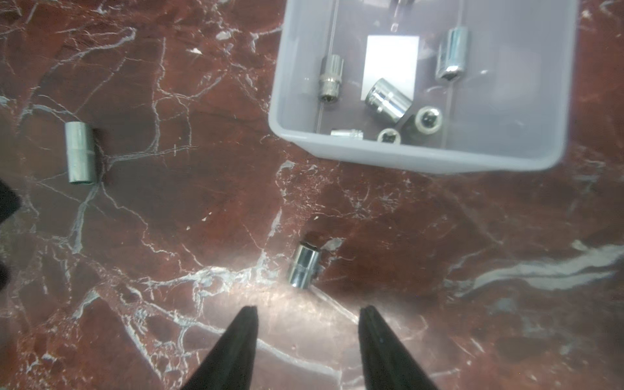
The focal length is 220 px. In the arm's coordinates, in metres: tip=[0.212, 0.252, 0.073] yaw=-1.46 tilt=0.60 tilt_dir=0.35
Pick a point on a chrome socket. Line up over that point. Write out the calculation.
Chrome socket: at (304, 266)
Spot straight below the gripper: (321, 279)
Error right in the picture ≈ -0.010 m
Error up in the picture ≈ 0.011 m
Picture right, in the arm's axes = (cos(yaw), sin(yaw)) = (cos(-1.46), sin(-1.46)) = (0.111, -0.994)
Picture up, in the arm's axes = (-sin(yaw), cos(yaw)) = (0.994, 0.111)
Move = error right * picture right + error up * picture up = -0.010 * (0.111, -0.994) + 0.011 * (0.994, 0.111) = (0.010, 0.011) m
Goal = tip + move = (0.212, 0.252) + (0.010, 0.011) = (0.222, 0.263) m
Distance to move = sqrt(0.010^2 + 0.011^2) = 0.015 m
Lined up to begin with (within 0.02 m)? 0.015 < 0.02, so yes
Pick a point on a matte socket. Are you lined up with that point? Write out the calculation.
Matte socket: at (80, 157)
Spot straight below the gripper: (321, 279)
Error right in the picture ≈ -0.198 m
Error up in the picture ≈ 0.084 m
Picture right, in the arm's axes = (cos(yaw), sin(yaw)) = (cos(-1.46), sin(-1.46)) = (0.111, -0.994)
Picture up, in the arm's axes = (-sin(yaw), cos(yaw)) = (0.994, 0.111)
Move = error right * picture right + error up * picture up = -0.198 * (0.111, -0.994) + 0.084 * (0.994, 0.111) = (0.062, 0.206) m
Goal = tip + move = (0.212, 0.252) + (0.062, 0.206) = (0.274, 0.458) m
Distance to move = sqrt(0.062^2 + 0.206^2) = 0.215 m
Lined up (within 0.02 m)? 0.215 >= 0.02, so no
